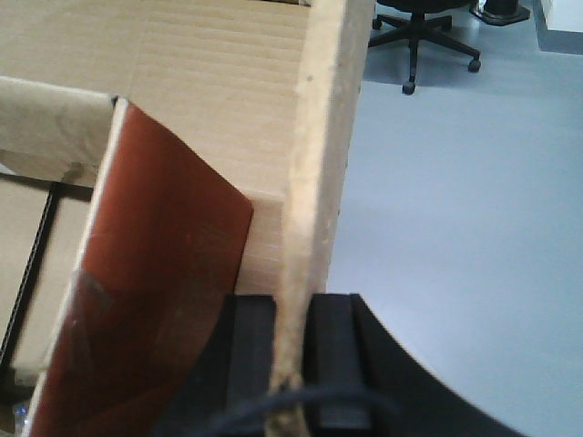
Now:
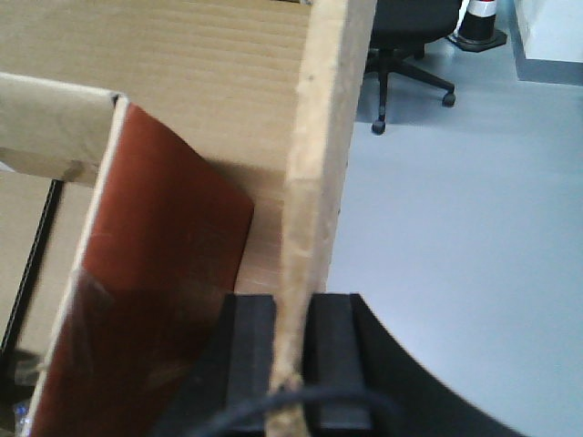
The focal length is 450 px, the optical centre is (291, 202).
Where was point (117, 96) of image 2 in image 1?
[116, 97]
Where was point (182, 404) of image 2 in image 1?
on the gripper
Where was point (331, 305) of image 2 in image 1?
on the gripper
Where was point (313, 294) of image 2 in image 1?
on the gripper
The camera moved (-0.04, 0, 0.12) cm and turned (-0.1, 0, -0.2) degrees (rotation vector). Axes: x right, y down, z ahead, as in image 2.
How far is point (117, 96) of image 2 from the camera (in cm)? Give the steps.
Same point in image 1: (116, 97)
Lens distortion: small
Without the rotation = (116, 97) rotated by (0.1, 0, 0.2) degrees = (116, 96)
Disparity in x = 116 - 117 = -1 px, too small to triangulate
Depth ≈ 20.2 cm
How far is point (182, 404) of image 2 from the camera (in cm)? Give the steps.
Same point in image 1: it moves with the camera, so can't triangulate
Depth ≈ 7.6 cm
